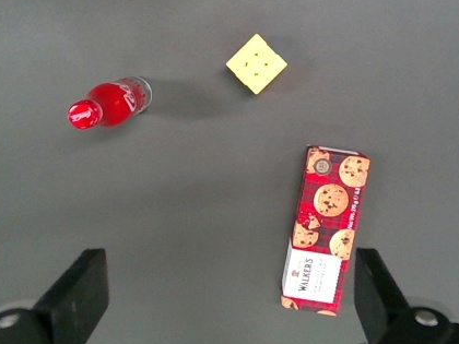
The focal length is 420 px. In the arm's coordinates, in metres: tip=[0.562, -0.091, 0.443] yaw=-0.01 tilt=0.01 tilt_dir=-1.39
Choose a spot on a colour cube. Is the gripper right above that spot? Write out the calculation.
Colour cube: at (258, 63)
Spot straight below the gripper: (247, 106)
Offset right in the image ≈ 0.016 m
Offset up in the image ≈ 0.061 m
Image right, in the arm's axes = (cos(yaw), sin(yaw)) = (cos(-0.01), sin(-0.01)) = (1.000, -0.010)
Image up, in the arm's axes = (-sin(yaw), cos(yaw)) = (0.010, 1.000)
Move = offset right · image right + offset up · image up = 0.016 · (1.000, -0.010) + 0.061 · (0.010, 1.000) = (0.017, 0.061) m
Goal = tip + move = (0.562, -0.091) + (0.017, 0.061) = (0.579, -0.030) m
Distance to move = √(0.017² + 0.061²) = 0.063 m
Lined up (within 0.02 m)? 0.063 ≥ 0.02, so no
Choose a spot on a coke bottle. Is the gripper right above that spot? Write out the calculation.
Coke bottle: at (108, 101)
Spot straight below the gripper: (247, 106)
Offset right in the image ≈ -0.150 m
Offset up in the image ≈ 0.025 m
Image right, in the arm's axes = (cos(yaw), sin(yaw)) = (cos(-0.01), sin(-0.01)) = (1.000, -0.010)
Image up, in the arm's axes = (-sin(yaw), cos(yaw)) = (0.010, 1.000)
Move = offset right · image right + offset up · image up = -0.150 · (1.000, -0.010) + 0.025 · (0.010, 1.000) = (-0.150, 0.027) m
Goal = tip + move = (0.562, -0.091) + (-0.150, 0.027) = (0.412, -0.064) m
Distance to move = √((-0.150)² + 0.027²) = 0.152 m
Lined up (within 0.02 m)? 0.152 ≥ 0.02, so no
